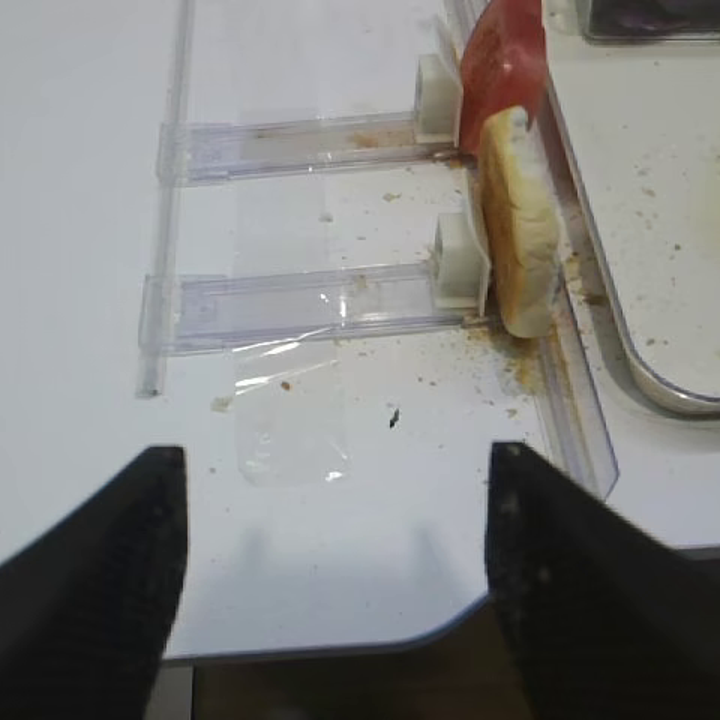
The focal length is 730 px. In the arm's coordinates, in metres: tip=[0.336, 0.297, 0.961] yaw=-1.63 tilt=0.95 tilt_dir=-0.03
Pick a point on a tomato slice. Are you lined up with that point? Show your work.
Tomato slice: at (504, 56)
Going straight down, the gripper lands at: (356, 657)
Error right in the picture ≈ 0.074 m
Error up in the picture ≈ 0.232 m
Picture right, in the arm's axes = (cos(yaw), sin(yaw)) = (cos(-1.63), sin(-1.63)) = (-0.059, -0.998)
Picture up, in the arm's axes = (-sin(yaw), cos(yaw)) = (0.998, -0.059)
Move = error right · picture right + error up · picture up = 0.074 · (-0.059, -0.998) + 0.232 · (0.998, -0.059) = (0.227, -0.088) m
Goal = tip + move = (0.336, 0.297) + (0.227, -0.088) = (0.563, 0.209) m
Distance to move = √(0.227² + (-0.088)²) = 0.243 m
Lined up (within 0.02 m)? 0.243 ≥ 0.02, so no
